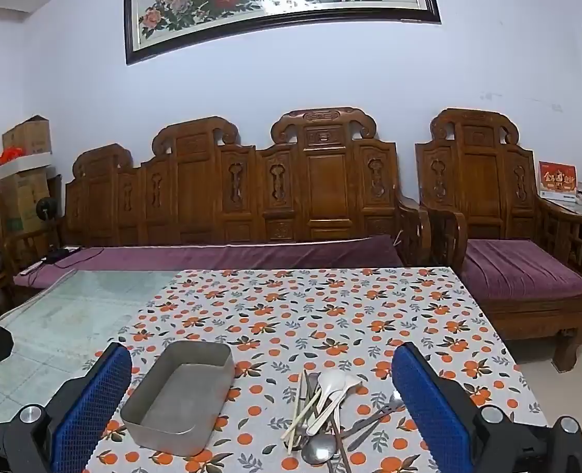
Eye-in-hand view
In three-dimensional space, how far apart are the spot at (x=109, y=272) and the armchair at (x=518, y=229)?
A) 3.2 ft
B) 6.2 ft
B
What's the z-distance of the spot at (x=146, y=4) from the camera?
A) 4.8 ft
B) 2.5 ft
A
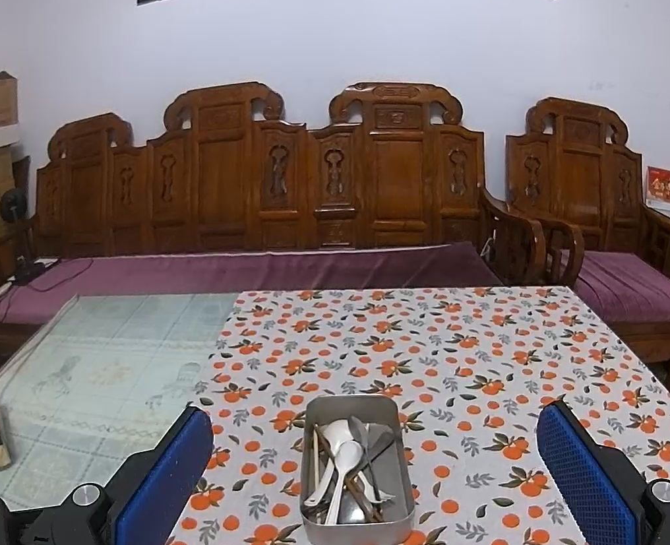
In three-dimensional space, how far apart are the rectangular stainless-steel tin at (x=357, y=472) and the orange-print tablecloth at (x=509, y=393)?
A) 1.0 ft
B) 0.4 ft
A
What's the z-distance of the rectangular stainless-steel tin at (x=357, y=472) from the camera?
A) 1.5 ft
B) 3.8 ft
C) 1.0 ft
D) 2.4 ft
A
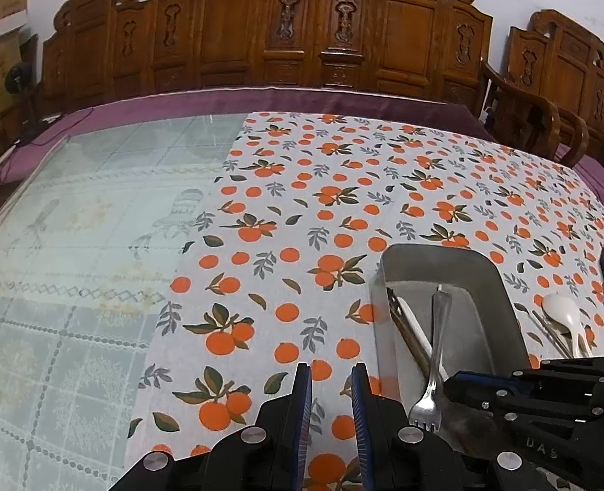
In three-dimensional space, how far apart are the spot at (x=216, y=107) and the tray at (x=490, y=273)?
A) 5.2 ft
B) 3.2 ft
B
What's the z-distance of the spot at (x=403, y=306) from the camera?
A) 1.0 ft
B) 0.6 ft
A
